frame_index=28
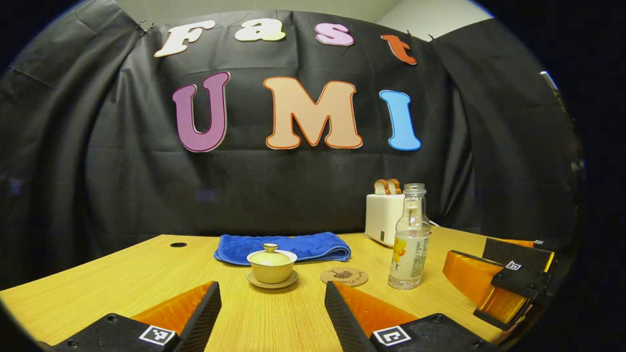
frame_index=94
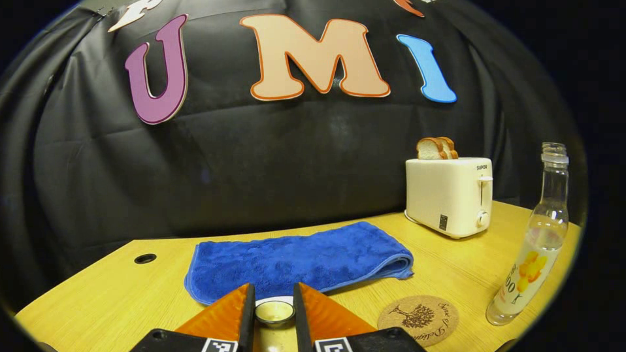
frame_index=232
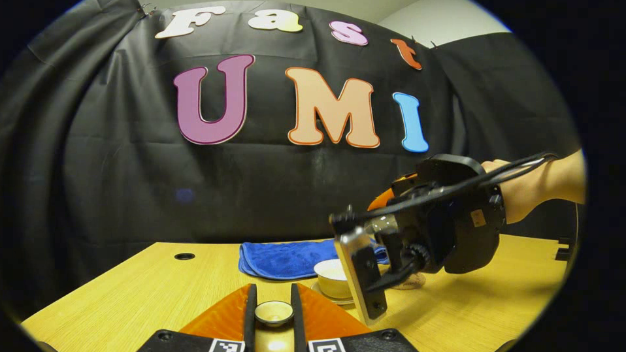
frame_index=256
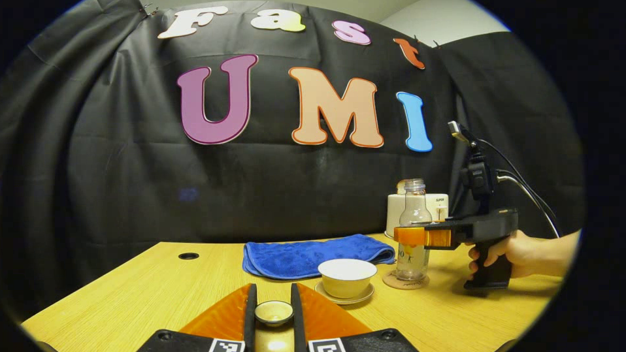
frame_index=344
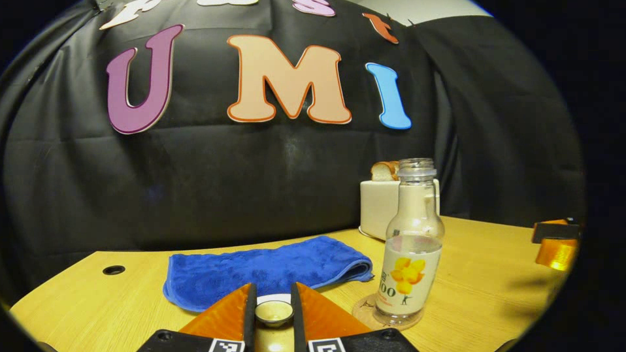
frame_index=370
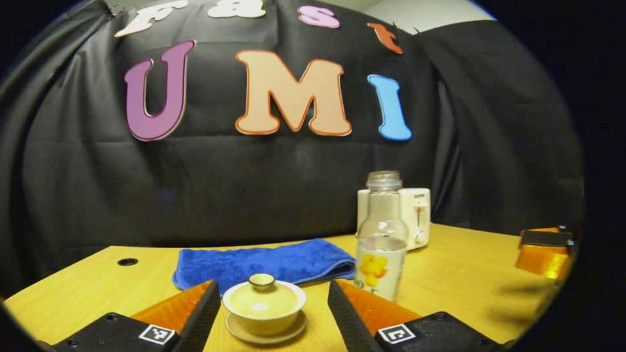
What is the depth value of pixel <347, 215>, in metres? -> 0.622
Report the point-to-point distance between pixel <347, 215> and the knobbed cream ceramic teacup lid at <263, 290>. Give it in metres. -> 0.480
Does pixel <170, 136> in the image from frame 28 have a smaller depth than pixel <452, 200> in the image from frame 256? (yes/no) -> Yes
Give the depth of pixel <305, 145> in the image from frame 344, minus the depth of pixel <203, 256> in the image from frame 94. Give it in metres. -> 0.244
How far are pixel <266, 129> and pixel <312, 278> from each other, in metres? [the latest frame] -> 0.409
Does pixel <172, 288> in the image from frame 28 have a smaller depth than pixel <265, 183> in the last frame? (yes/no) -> Yes
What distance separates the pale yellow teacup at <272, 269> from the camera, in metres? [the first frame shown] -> 0.282
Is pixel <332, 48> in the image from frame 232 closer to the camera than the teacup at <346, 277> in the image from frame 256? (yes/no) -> No
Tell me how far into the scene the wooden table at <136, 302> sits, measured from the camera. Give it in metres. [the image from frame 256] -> 0.156
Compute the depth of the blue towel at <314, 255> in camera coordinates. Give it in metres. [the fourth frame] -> 0.397
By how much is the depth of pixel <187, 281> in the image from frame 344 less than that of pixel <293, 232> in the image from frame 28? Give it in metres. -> 0.481
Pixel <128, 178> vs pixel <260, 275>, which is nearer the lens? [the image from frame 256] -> pixel <260, 275>
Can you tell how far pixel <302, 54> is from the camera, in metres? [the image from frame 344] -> 0.513
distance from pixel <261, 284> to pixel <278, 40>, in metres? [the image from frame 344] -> 0.664
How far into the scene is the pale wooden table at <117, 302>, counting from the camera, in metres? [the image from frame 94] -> 0.135
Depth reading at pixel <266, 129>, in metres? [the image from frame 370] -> 0.518
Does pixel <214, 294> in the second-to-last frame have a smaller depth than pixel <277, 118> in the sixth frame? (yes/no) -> Yes
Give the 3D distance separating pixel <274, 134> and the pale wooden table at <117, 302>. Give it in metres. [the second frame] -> 0.458
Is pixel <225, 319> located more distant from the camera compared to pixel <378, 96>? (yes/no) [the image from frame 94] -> No
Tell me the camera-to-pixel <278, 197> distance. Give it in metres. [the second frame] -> 0.469
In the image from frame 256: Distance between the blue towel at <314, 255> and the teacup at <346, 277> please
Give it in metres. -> 0.164
